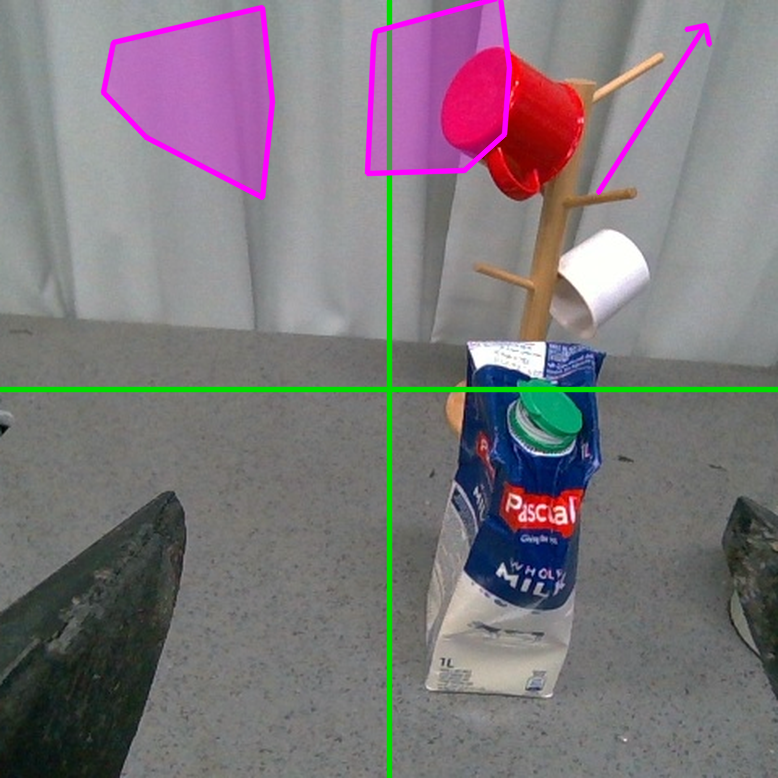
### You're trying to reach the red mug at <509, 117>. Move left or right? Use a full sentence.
To grasp the red mug at <509, 117>, the jaws have to slide right.

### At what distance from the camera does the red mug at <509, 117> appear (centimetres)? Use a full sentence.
The estimated depth of the red mug at <509, 117> from the camera is 39.3 centimetres.

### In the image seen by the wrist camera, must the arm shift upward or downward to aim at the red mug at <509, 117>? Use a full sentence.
Aiming the end effector at the red mug at <509, 117> requires, in the camera image, a move up.

